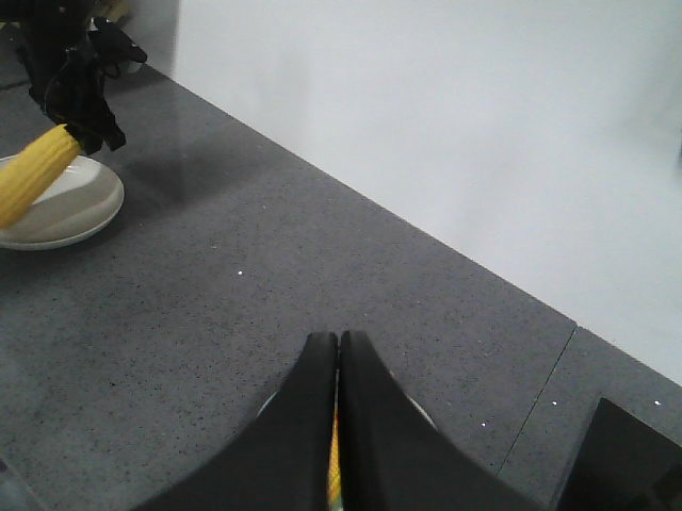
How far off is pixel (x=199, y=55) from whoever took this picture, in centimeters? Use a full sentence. The distance between the lens and pixel (x=199, y=55) is 95.8 cm.
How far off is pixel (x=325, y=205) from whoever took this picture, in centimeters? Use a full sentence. The distance between the lens and pixel (x=325, y=205) is 82.3 cm.
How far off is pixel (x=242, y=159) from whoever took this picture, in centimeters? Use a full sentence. The distance between the lens and pixel (x=242, y=159) is 87.4 cm.
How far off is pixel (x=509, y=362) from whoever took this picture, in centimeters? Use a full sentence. The distance between the lens and pixel (x=509, y=362) is 65.8 cm.
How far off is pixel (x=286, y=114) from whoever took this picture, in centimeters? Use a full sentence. The distance between the lens and pixel (x=286, y=114) is 89.6 cm.
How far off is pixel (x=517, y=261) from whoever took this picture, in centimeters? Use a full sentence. The distance between the lens and pixel (x=517, y=261) is 75.2 cm.
